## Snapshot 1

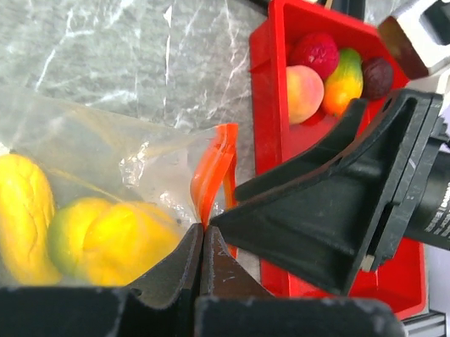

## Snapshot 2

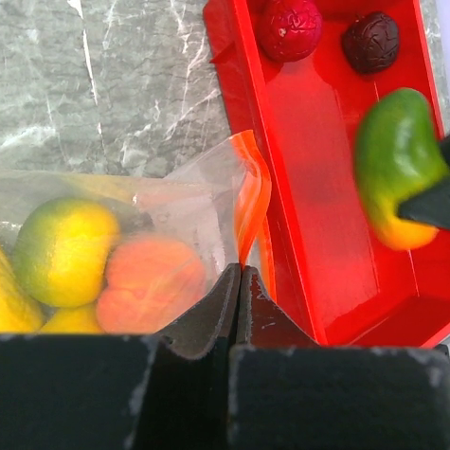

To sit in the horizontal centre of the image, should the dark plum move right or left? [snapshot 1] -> left
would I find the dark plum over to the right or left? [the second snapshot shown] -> right
